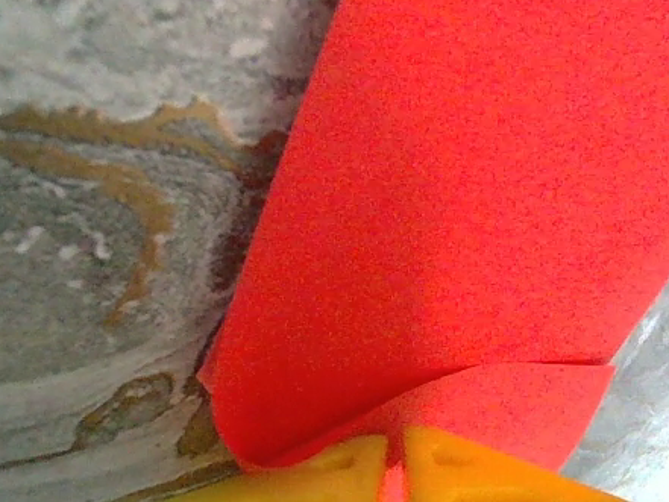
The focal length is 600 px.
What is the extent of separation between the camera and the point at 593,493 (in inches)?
2.61

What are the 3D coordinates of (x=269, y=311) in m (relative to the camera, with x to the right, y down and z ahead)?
(-0.007, 0.006, 0.062)

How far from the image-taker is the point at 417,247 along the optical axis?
0.233 feet

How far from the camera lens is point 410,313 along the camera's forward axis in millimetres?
76

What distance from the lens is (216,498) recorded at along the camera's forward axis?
0.229 ft

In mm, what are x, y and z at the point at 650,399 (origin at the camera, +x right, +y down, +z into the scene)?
(99, 47, 180)

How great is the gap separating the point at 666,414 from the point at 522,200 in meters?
0.172

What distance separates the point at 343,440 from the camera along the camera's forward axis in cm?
8.4

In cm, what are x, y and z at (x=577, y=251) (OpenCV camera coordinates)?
(3.7, 0.0, 8.9)

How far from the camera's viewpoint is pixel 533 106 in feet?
0.223

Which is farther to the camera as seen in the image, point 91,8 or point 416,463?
point 416,463

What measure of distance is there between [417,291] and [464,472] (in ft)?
0.075

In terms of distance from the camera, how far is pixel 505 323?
0.292 feet

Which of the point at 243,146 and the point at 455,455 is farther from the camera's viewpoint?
the point at 455,455

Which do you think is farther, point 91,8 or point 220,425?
point 220,425

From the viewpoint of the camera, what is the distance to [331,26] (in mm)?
50

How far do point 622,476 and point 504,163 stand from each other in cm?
18.9

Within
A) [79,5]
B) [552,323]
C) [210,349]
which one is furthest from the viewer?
[552,323]

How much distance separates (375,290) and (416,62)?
0.027 m

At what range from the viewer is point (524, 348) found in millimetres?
95

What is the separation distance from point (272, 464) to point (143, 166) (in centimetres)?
4.5

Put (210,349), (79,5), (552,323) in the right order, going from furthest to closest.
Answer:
(552,323) → (210,349) → (79,5)

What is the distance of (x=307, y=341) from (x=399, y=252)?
0.049 feet
